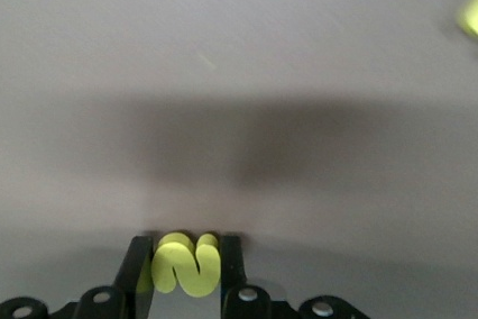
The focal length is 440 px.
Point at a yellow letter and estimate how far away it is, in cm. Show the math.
Location: (172, 257)
Opposite edges: (185, 291), (187, 237)
Size in the image = √((187 - 185)² + (291 - 237)²) = 54 px
Actual size ≈ 1.8 cm
Depth = focal length × actual size / size in the image = 440 × 1.8 / 54 = 14.7 cm
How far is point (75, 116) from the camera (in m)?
0.158
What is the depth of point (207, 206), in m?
0.160
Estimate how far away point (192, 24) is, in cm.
15.0
